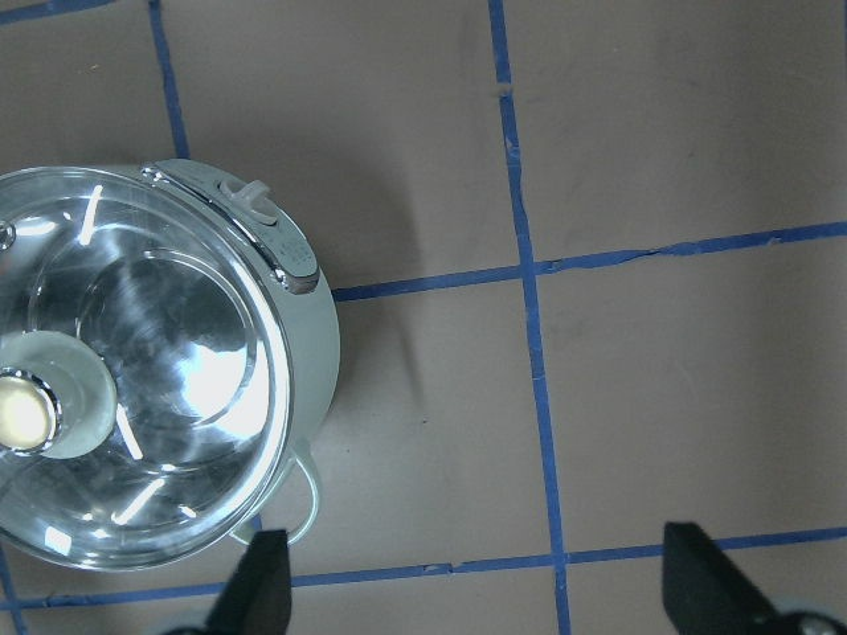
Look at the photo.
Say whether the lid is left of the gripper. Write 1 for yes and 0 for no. 1
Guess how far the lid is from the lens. 448 mm
